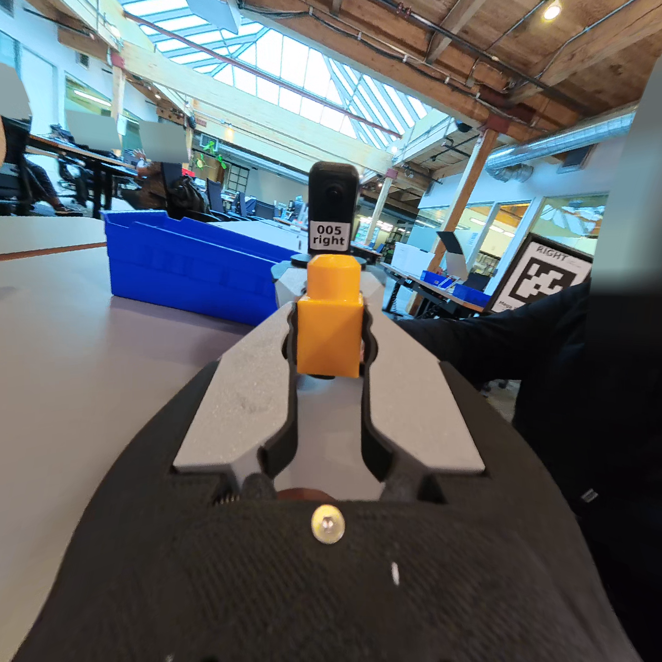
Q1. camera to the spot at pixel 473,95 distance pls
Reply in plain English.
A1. In this image, the depth of the spot at pixel 473,95 is roughly 351.4 centimeters.

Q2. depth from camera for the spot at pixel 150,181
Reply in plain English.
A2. The z-distance from the camera to the spot at pixel 150,181 is 284.5 centimeters.

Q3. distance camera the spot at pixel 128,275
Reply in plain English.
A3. The camera is separated from the spot at pixel 128,275 by 35.3 centimeters.

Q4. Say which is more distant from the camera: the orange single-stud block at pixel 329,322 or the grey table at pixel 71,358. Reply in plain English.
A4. Of the two, the orange single-stud block at pixel 329,322 and the grey table at pixel 71,358, the farther is the grey table.

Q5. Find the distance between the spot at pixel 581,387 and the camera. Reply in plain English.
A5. The range from the camera to the spot at pixel 581,387 is 34.0 centimeters.

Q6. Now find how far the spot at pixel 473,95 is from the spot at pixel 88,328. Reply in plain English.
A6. Measured in 3D, the distance from the spot at pixel 88,328 to the spot at pixel 473,95 is 485.0 centimeters.

